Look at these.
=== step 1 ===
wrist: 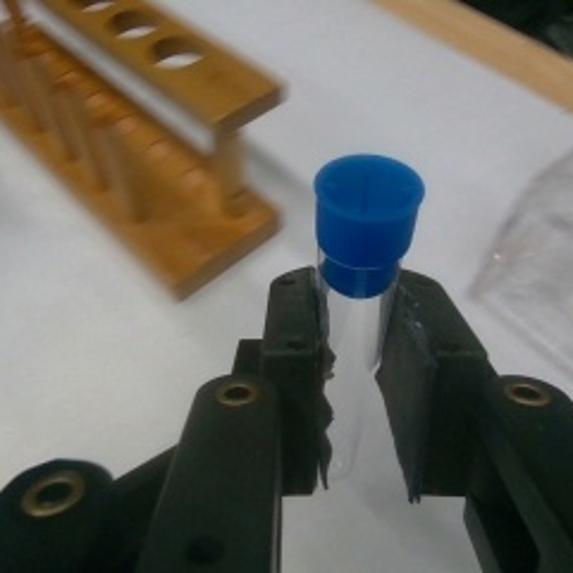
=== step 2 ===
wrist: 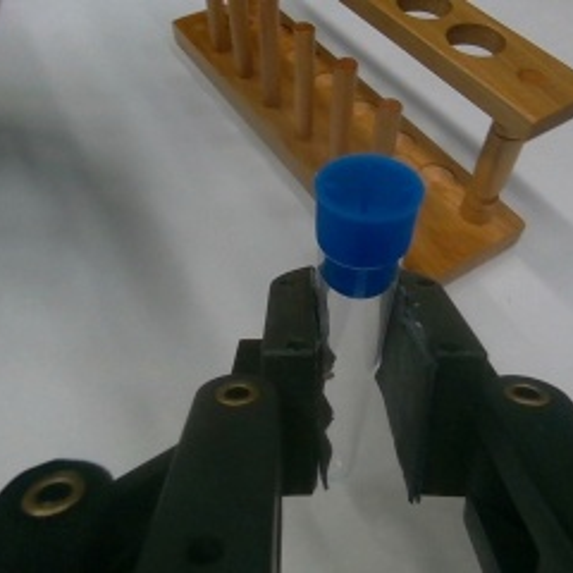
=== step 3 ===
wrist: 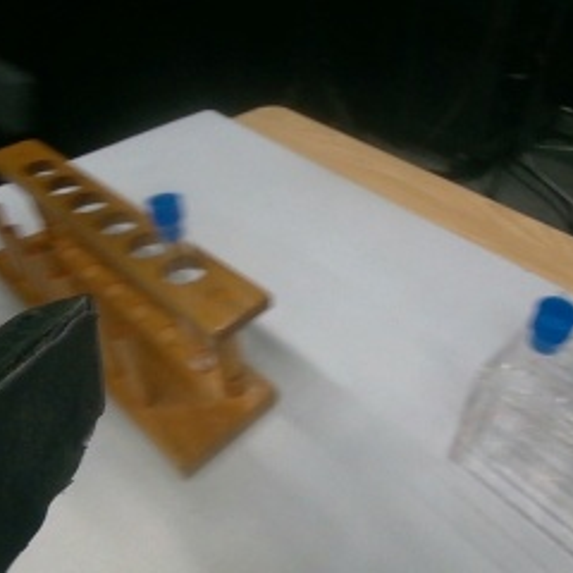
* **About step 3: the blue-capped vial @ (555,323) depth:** 19.1cm
